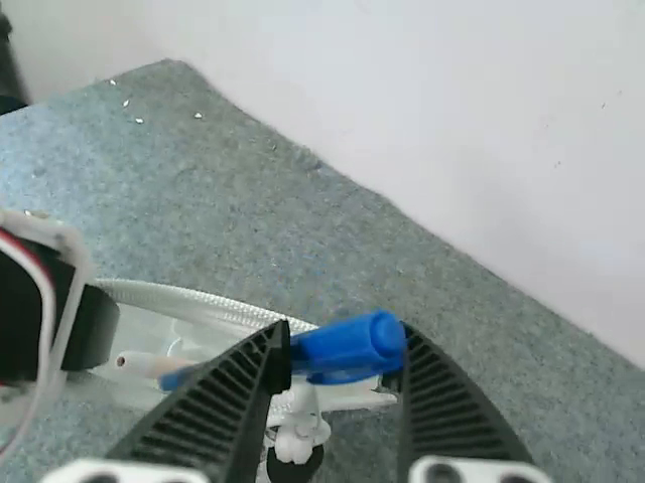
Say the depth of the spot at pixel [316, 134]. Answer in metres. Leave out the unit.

0.511

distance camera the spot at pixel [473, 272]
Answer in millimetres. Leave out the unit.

439

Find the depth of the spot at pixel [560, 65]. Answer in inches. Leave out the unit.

12.4

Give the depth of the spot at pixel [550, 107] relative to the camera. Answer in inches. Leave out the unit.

13.1

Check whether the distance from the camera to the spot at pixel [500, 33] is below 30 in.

yes

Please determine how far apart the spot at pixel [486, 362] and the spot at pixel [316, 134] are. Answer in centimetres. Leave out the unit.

29.6

